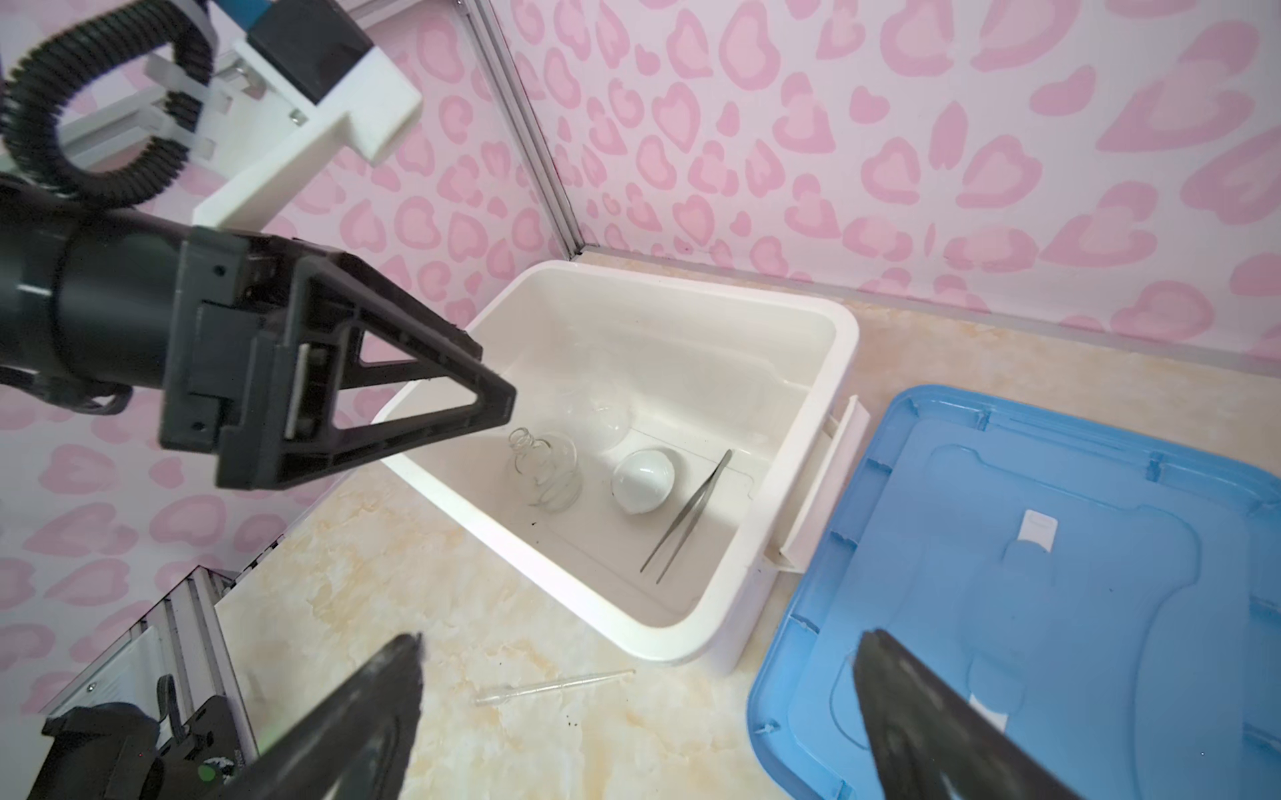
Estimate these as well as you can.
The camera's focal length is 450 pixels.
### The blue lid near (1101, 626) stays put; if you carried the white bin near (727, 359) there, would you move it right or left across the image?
right

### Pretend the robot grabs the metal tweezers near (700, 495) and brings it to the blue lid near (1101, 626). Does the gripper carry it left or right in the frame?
right

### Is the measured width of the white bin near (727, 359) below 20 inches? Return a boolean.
true

